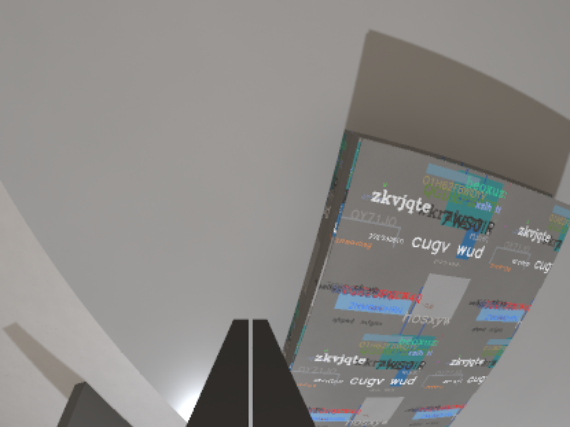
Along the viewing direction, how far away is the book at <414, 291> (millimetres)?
Roughly 174 mm

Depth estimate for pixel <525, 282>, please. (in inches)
Roughly 7.2 in

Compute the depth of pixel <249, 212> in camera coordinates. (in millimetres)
Roughly 174 mm

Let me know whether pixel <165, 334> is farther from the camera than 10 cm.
Yep

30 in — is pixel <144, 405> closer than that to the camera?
Nope

